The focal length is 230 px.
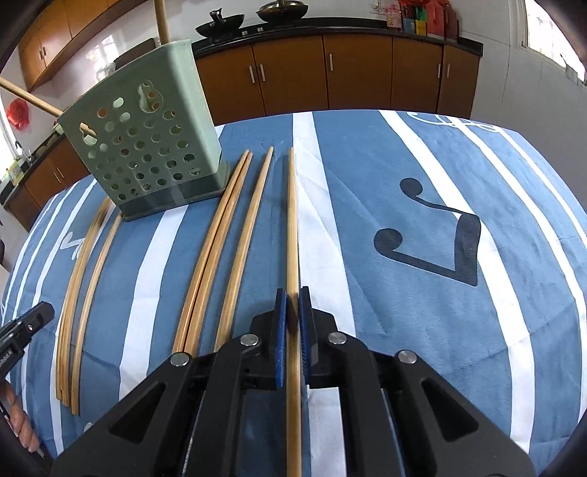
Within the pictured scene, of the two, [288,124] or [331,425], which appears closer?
[331,425]

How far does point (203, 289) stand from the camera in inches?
5.37

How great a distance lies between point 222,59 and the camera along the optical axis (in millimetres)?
884

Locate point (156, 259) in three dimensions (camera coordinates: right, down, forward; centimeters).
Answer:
(-11.3, 1.8, 16.2)

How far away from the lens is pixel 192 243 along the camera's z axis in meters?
0.167

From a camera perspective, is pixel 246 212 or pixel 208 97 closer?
pixel 246 212

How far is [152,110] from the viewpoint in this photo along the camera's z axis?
0.123 metres

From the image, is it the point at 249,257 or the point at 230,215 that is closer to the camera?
the point at 249,257

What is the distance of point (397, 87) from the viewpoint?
1057 mm

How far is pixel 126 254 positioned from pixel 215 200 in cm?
10.2

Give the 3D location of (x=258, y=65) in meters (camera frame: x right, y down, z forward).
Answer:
(-0.190, -0.925, 0.945)

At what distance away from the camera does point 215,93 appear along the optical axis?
3.408 feet

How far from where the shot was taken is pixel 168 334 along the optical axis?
0.122m

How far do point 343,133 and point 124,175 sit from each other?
24.2cm

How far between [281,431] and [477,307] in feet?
0.452

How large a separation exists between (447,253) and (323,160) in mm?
143

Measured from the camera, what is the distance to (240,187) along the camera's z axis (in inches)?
7.74

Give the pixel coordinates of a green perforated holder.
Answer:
[147,147]
